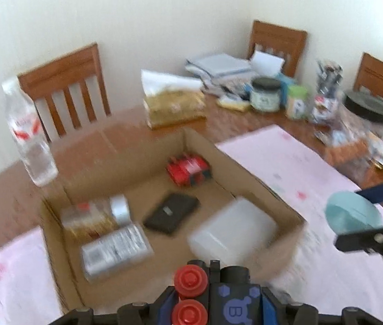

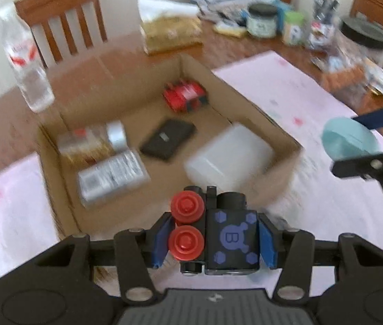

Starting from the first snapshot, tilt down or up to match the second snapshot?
Down.
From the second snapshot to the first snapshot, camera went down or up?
Up.
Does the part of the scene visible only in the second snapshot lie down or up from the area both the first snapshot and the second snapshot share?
Down.
